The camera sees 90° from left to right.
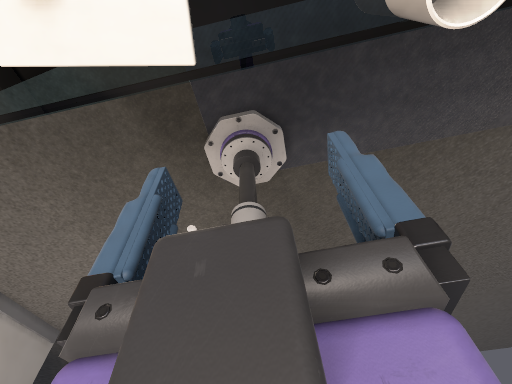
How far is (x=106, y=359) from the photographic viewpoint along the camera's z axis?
61mm

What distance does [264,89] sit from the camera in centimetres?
103.8

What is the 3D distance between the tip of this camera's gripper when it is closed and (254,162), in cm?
90.9

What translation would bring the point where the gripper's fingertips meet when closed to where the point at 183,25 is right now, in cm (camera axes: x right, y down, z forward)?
(-7.3, -16.4, 11.7)

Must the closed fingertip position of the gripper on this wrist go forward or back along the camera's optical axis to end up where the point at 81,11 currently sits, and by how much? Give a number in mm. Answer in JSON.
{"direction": "forward", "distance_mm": 105}

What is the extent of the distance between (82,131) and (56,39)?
1002 mm

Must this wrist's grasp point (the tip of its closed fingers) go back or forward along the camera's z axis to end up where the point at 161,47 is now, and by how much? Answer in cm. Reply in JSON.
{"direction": "forward", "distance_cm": 12.8}

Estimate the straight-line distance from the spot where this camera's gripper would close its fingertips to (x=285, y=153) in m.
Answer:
1.045

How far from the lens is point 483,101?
1114 millimetres

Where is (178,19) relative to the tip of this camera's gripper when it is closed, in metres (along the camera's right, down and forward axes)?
(-0.077, -0.168, 0.113)

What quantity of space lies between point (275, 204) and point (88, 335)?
137.1cm

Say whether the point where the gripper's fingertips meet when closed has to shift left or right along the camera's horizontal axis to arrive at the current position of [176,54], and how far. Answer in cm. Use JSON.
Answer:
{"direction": "left", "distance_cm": 8.6}

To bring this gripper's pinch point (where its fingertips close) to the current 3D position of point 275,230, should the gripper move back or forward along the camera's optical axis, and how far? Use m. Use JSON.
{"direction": "back", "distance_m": 0.105}

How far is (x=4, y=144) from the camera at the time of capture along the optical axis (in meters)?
1.135

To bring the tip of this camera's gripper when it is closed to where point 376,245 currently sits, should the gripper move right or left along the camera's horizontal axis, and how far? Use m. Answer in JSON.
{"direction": "right", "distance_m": 0.037}

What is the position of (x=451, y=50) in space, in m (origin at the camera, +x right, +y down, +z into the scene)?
(0.746, -0.540, 0.983)

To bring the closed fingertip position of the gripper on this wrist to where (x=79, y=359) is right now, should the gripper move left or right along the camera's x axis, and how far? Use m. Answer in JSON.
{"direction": "left", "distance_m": 0.039}

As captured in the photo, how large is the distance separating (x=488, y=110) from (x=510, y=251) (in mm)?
1273

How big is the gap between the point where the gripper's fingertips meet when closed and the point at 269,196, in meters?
1.238

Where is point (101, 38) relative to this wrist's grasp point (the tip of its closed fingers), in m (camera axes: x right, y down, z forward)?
(-0.163, -0.152, 0.120)
